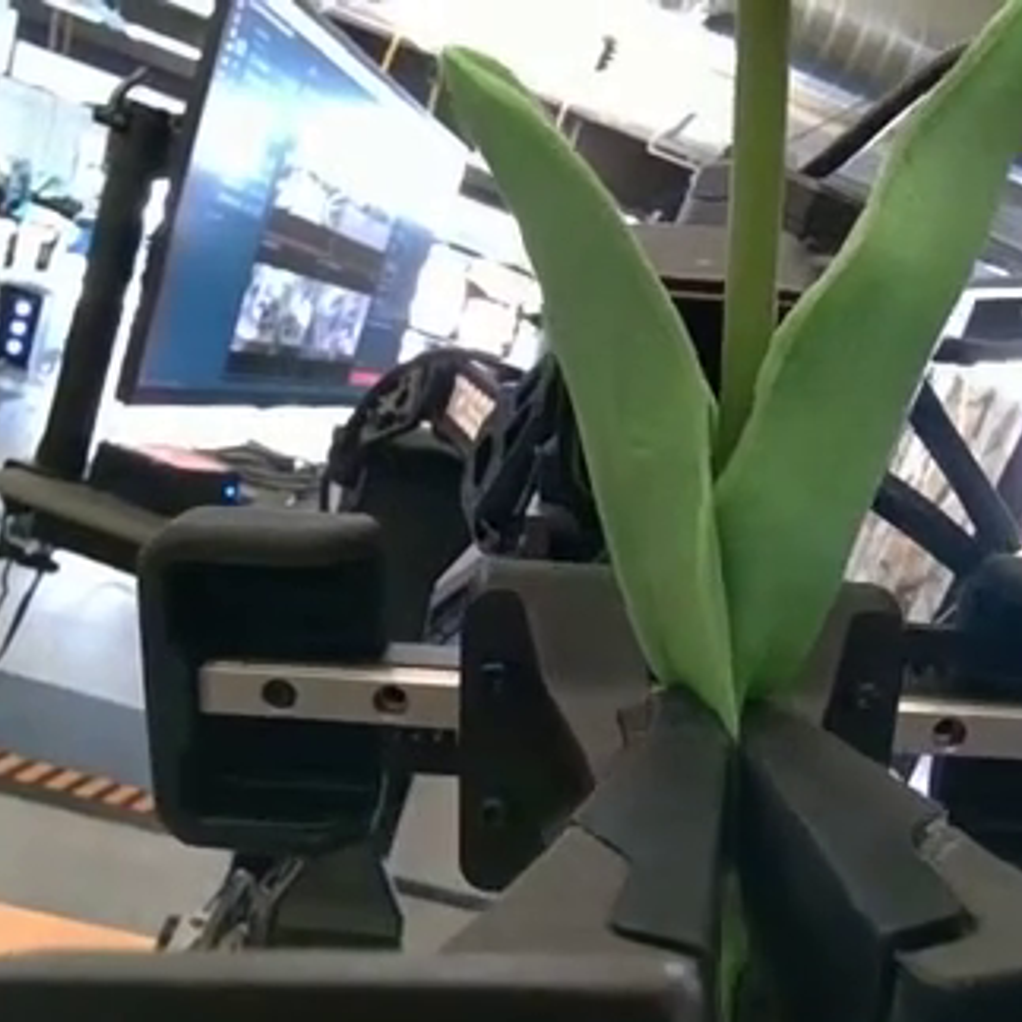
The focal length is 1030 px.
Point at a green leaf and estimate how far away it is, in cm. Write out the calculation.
Position in the image: (862, 330)
Endpoints: (801, 300), (929, 355)
Size in pixels = √((929 - 801)² + (355 - 300)²) = 139 px
Actual size ≈ 1.5 cm
Distance from the camera = focal length × actual size / size in pixels = 1030 × 1.5 / 139 = 11.1 cm
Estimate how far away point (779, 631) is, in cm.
11.0
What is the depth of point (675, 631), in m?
0.107
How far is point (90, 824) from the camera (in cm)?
215.6
